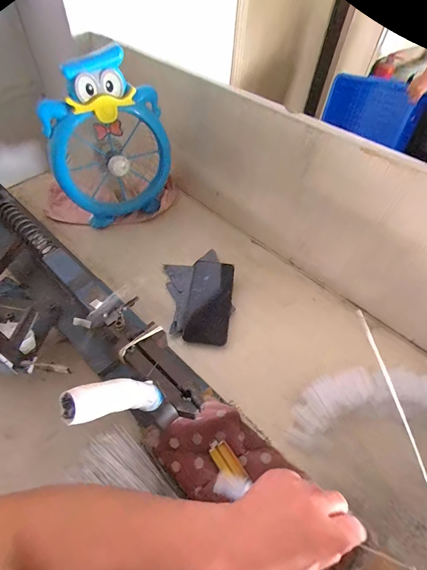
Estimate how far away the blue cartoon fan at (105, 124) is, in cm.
60.4
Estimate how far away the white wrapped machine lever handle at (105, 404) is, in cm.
26.2
